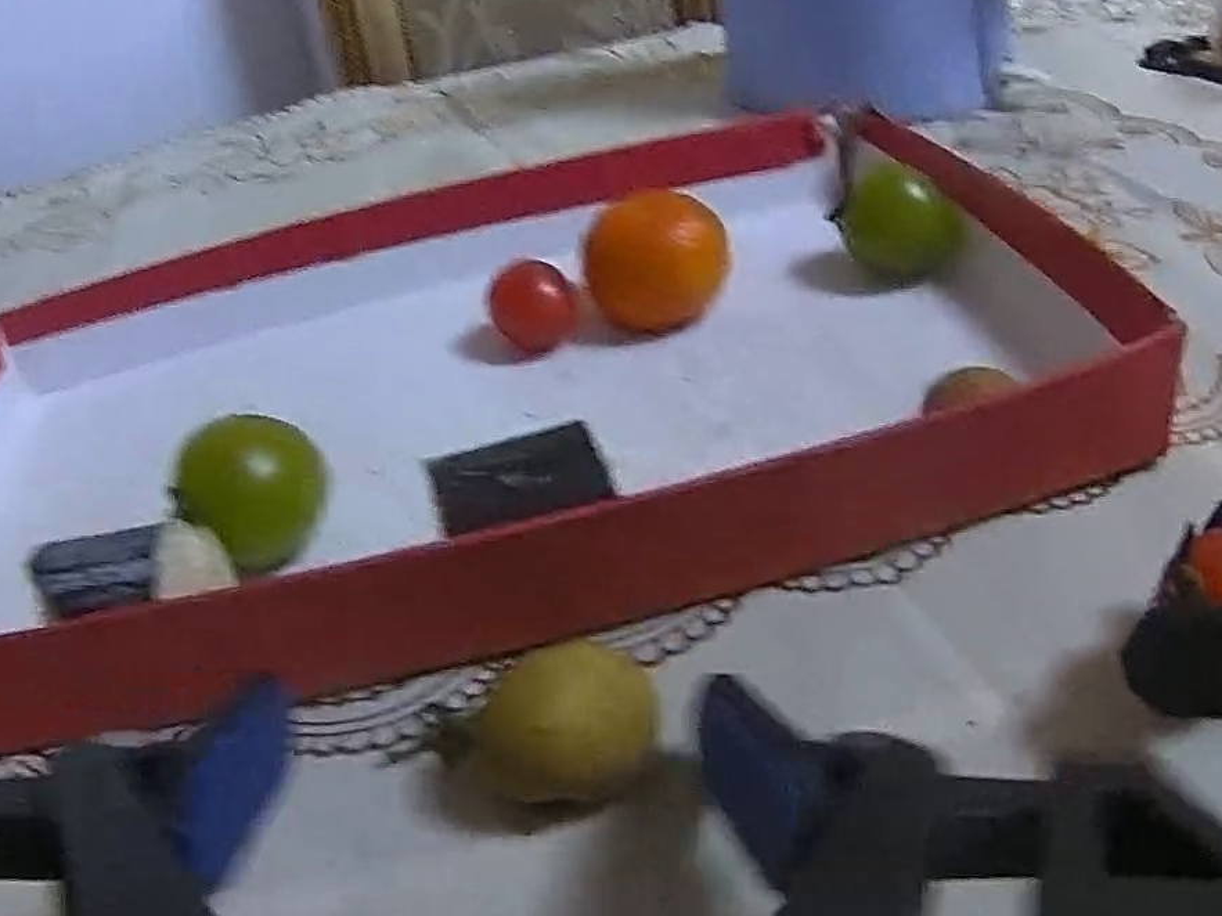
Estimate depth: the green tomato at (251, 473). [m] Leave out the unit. 0.22
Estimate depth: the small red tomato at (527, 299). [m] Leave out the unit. 0.29
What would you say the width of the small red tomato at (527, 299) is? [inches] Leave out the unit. 1
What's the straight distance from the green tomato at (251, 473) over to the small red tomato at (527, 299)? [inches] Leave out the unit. 4
